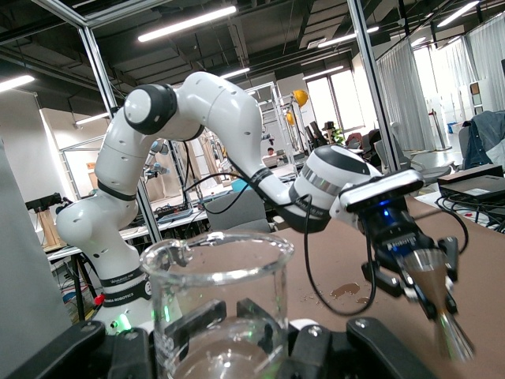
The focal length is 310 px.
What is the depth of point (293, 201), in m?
0.551
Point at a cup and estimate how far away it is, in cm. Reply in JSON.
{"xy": [219, 302], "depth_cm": 9.7}
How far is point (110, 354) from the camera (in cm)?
10.0
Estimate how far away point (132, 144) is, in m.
0.675
